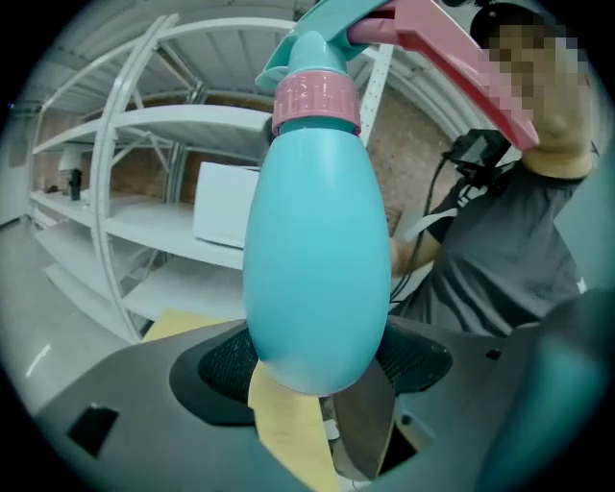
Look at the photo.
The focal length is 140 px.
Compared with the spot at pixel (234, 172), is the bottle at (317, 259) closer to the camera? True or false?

True.

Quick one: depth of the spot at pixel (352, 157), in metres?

0.045 metres.

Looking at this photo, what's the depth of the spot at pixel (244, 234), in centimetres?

43.4 centimetres.

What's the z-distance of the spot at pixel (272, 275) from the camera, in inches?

2.0 inches.

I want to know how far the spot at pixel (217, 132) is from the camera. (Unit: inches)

17.0 inches.

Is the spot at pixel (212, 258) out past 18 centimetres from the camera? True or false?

True.

